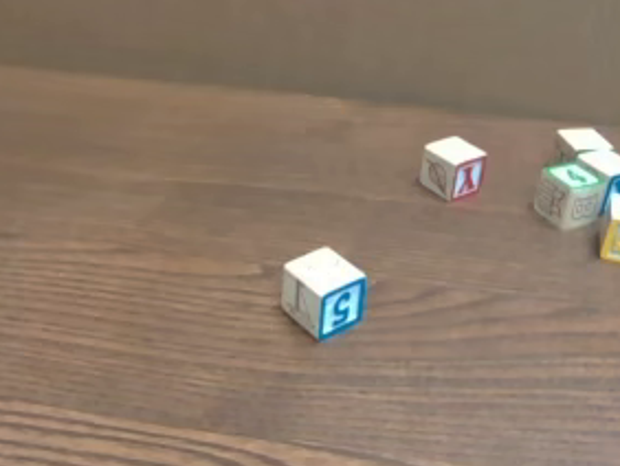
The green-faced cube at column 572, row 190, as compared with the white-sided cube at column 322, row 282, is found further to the right in the image.
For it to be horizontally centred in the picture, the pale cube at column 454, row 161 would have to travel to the left.
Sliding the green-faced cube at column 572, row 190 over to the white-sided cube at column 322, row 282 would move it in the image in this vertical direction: down.
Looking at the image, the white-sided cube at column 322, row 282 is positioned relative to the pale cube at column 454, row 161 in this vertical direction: down.
